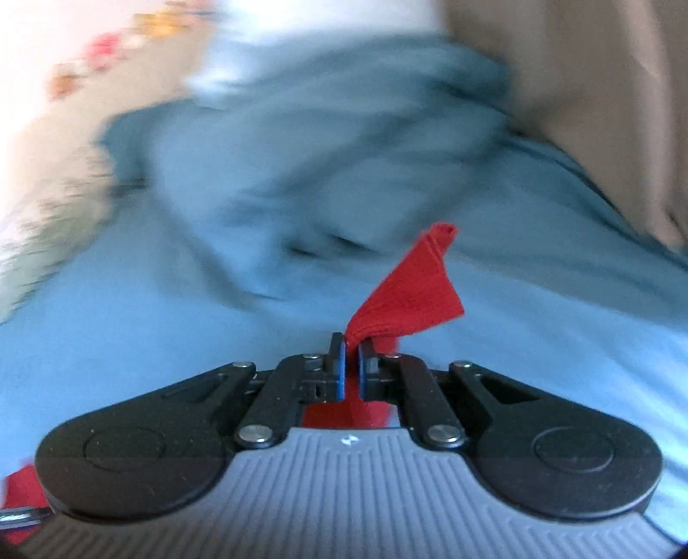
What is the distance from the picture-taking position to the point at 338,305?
0.291 meters

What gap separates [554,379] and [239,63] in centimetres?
49.2

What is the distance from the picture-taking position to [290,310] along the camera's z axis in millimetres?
308

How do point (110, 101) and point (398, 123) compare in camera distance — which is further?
point (110, 101)

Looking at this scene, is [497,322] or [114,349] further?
[114,349]

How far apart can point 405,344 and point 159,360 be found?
0.283m

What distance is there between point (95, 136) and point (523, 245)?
1.516 meters

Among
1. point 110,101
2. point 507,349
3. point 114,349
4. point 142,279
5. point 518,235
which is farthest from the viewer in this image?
point 110,101

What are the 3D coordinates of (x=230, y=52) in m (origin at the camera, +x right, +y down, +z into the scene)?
(-0.165, -0.307, 0.348)

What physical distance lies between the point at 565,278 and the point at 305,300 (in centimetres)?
25.0

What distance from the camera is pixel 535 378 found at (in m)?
0.196

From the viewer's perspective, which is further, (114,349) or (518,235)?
(114,349)

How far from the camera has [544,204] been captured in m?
0.328

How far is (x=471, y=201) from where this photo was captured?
0.357m

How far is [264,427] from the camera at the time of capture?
61 mm

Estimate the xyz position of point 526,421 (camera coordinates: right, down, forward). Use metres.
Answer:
(0.039, 0.032, 0.057)

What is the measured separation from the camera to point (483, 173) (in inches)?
14.90

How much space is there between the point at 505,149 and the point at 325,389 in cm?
44.3

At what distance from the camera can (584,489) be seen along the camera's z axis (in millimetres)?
35

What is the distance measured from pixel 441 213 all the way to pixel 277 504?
0.335 metres

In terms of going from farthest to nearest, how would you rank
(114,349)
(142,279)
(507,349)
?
(142,279)
(114,349)
(507,349)

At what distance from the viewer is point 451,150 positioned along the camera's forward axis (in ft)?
1.153

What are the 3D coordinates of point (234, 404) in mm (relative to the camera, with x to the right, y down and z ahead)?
(-29, 33, 73)
